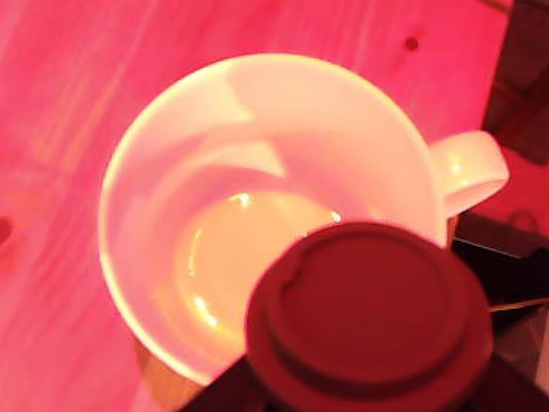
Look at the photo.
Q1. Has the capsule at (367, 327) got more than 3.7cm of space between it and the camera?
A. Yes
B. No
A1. A

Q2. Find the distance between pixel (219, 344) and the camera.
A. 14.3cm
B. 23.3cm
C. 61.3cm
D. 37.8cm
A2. B

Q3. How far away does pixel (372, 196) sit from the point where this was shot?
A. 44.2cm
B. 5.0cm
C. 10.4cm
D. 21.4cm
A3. D

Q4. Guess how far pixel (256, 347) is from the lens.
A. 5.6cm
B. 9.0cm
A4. B

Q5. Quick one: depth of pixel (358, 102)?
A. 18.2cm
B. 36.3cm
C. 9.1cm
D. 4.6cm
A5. A

